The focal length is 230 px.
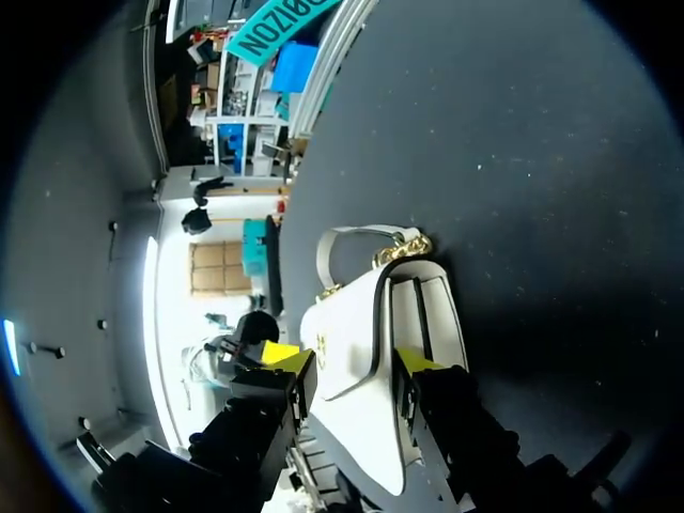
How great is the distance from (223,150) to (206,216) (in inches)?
46.64

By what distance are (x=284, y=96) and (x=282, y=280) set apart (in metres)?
1.905

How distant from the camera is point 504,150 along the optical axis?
8.5cm

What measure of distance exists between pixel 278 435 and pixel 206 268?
3.452m

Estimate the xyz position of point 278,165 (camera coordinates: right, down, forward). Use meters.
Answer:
(-1.245, -1.638, 3.281)

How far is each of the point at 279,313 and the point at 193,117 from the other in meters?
2.543

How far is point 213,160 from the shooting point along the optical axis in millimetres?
3014

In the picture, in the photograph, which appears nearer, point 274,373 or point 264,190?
point 274,373

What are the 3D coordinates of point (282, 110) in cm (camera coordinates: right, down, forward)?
(-72.3, -155.3, 179.5)

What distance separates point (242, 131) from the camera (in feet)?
7.501

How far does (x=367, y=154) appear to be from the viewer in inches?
8.30

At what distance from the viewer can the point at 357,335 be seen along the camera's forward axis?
0.394 feet

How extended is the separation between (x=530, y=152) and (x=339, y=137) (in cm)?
25.9

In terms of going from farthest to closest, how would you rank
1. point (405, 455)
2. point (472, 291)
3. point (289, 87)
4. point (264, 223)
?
point (264, 223), point (289, 87), point (472, 291), point (405, 455)

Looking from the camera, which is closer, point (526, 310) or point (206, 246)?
point (526, 310)

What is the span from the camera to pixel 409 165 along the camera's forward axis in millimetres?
155

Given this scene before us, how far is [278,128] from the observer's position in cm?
244.0

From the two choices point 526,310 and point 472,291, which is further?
point 472,291

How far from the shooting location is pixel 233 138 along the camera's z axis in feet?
7.727

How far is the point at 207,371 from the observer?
0.301 metres

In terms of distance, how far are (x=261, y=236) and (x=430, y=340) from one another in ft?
4.847

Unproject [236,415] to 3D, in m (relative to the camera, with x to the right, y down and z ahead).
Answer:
(-0.040, 0.051, 0.057)

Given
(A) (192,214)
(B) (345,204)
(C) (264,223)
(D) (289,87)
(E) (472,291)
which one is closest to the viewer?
(E) (472,291)
